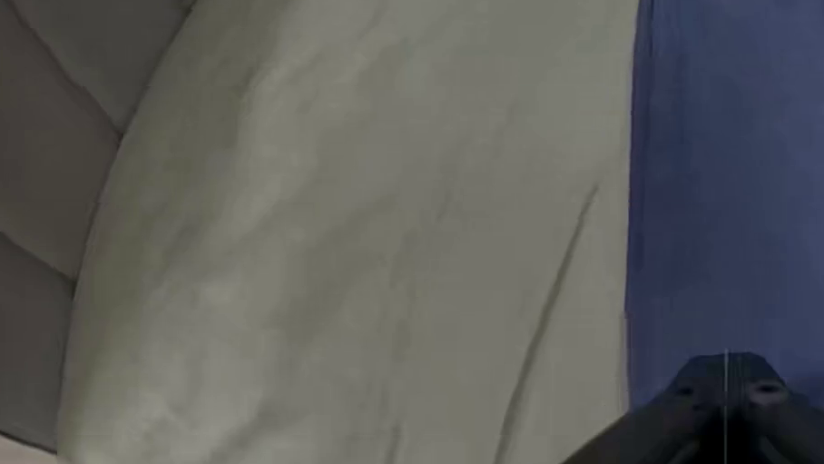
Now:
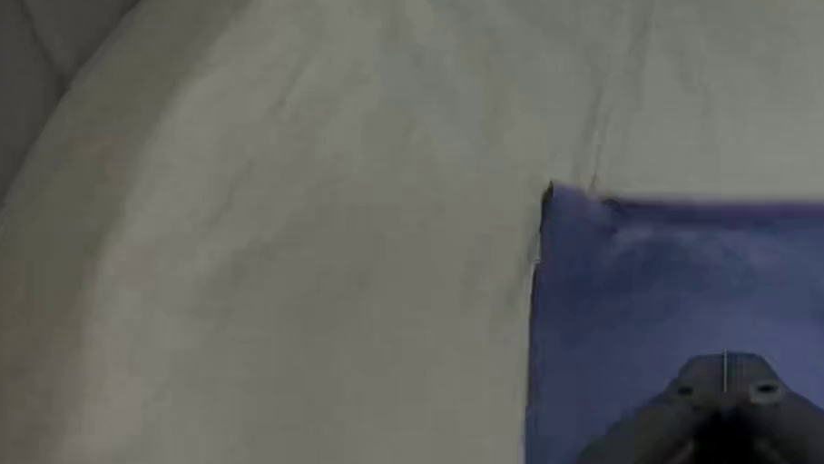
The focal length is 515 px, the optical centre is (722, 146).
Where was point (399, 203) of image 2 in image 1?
out of view
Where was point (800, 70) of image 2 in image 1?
out of view
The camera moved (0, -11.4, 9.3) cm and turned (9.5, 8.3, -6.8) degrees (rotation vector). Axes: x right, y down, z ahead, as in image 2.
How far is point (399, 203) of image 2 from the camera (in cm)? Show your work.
Match in image 1: out of view, so can't triangulate
Estimated depth ≈ 25.7 cm
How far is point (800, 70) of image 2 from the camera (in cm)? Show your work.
Match in image 1: out of view, so can't triangulate
Estimated depth ≈ 41.9 cm
